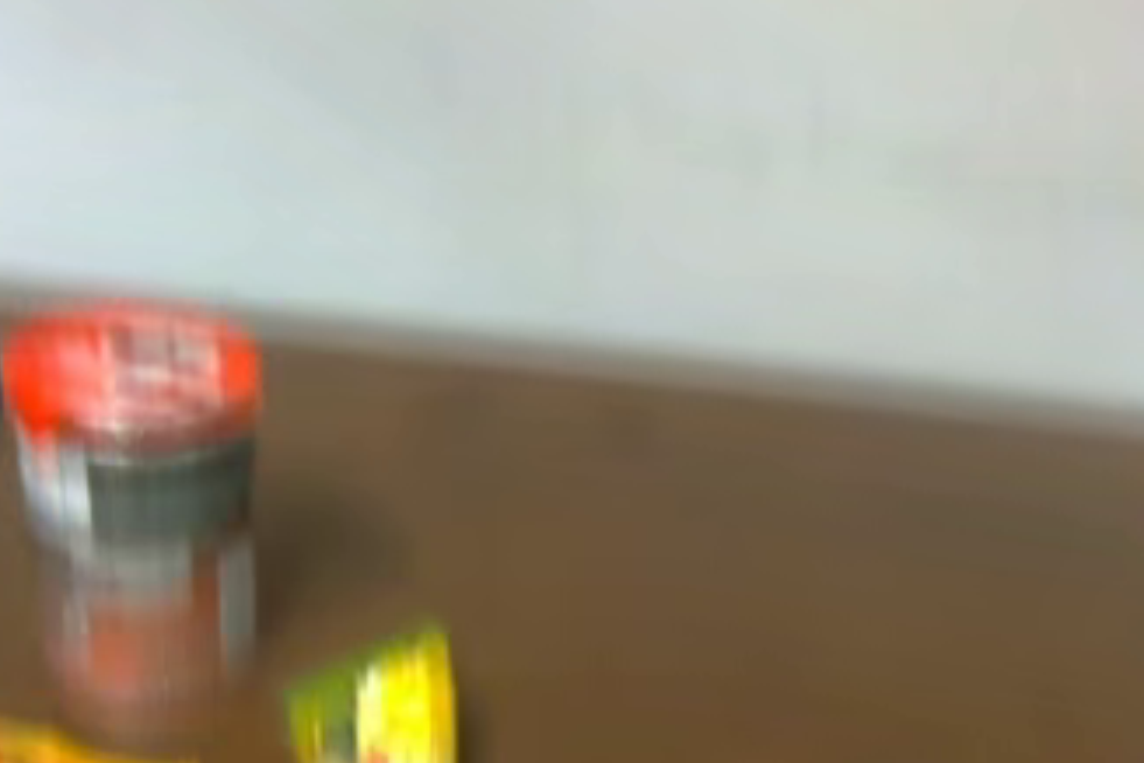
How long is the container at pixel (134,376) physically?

13 cm

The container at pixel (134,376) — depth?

33 cm

